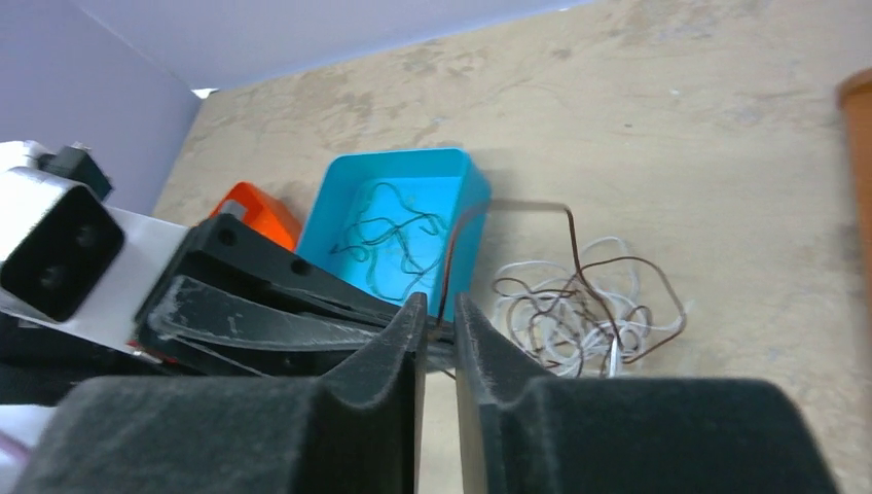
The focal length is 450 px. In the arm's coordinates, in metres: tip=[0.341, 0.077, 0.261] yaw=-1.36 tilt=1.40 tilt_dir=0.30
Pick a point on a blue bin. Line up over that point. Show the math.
Blue bin: pixel (395, 195)
Spot straight below the gripper: (590, 404)
Gap right in the image ≈ -0.185 m
Gap up in the image ≈ 0.246 m
Image right, in the arm's axes = (cos(yaw), sin(yaw)) = (cos(-1.36), sin(-1.36)) = (0.209, -0.978)
Image up, in the arm's axes = (-sin(yaw), cos(yaw)) = (0.978, 0.209)
Move = gap right × image right + gap up × image up = -0.185 × (0.209, -0.978) + 0.246 × (0.978, 0.209) = (0.202, 0.232) m
Target = tip + move = (0.341, 0.077) + (0.202, 0.232) = (0.543, 0.309) m
Length of the move = √(0.202² + 0.232²) = 0.308 m
Lined up before the move (within 0.02 m)? 0.308 ≥ 0.02, so no
